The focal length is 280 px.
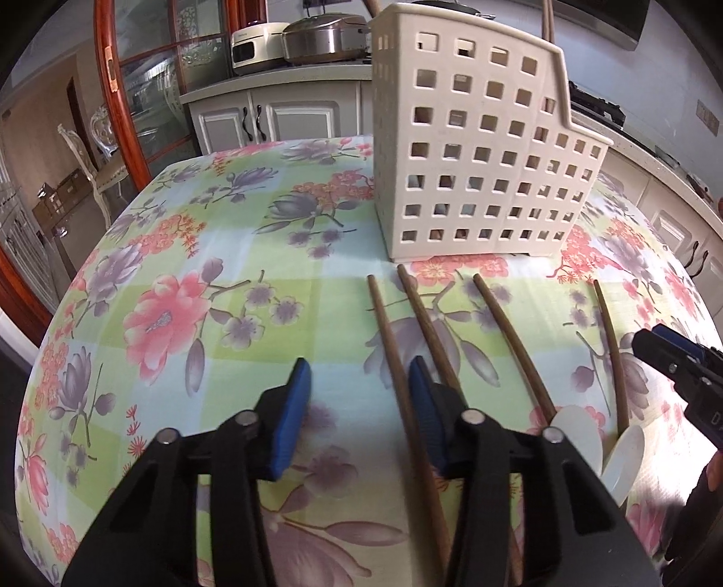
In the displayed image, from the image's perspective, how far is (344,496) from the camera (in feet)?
0.309

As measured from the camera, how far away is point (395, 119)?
108 millimetres

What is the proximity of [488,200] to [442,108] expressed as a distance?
62 millimetres

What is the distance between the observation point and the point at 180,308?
15.8 centimetres

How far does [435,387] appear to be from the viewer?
0.096 meters

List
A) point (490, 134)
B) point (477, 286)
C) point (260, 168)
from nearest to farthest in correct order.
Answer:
point (490, 134) → point (477, 286) → point (260, 168)

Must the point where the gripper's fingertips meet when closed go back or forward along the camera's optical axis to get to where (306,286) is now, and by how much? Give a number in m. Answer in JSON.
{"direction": "forward", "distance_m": 0.037}

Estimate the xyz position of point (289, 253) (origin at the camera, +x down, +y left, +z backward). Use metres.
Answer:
(-0.030, 0.049, -0.187)

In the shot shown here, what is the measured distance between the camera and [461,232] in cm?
16.3

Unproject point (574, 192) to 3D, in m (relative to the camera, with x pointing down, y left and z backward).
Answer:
(-0.069, -0.141, -0.133)

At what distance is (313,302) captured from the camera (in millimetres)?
159

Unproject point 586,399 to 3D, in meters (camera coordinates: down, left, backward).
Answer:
(0.059, -0.130, -0.112)

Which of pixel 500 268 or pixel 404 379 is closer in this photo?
pixel 404 379

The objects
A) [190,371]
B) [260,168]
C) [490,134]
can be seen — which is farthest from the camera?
[260,168]

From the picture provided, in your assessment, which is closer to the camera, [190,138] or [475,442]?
[475,442]

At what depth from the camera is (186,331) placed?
0.480 feet

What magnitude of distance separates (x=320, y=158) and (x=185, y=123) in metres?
1.220

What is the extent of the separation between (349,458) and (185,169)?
0.418 metres

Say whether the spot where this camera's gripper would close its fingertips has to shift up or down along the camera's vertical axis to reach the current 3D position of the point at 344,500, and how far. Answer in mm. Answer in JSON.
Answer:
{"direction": "down", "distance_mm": 50}

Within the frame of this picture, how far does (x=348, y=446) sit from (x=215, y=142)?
3.796 feet

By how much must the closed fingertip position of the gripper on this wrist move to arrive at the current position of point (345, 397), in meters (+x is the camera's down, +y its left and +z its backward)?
(0.012, 0.007, 0.007)

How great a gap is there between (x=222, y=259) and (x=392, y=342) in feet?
0.447

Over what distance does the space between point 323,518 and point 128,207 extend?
1.352 feet

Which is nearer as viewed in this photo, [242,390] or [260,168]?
[242,390]

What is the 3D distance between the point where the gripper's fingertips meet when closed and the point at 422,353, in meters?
0.033

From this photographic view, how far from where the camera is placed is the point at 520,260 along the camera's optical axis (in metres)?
0.181

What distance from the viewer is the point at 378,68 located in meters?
0.117
